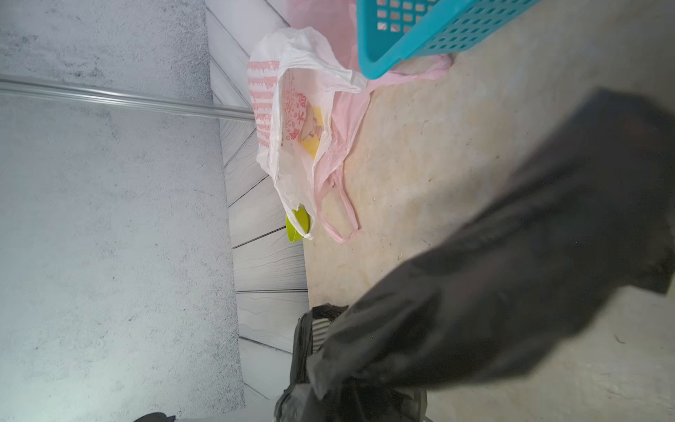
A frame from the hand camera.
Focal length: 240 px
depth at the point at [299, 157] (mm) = 494
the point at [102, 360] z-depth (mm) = 551
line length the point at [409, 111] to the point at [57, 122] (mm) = 825
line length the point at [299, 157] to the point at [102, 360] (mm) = 638
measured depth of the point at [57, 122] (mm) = 577
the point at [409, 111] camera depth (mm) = 312
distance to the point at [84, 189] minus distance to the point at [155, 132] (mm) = -90
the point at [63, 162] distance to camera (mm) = 572
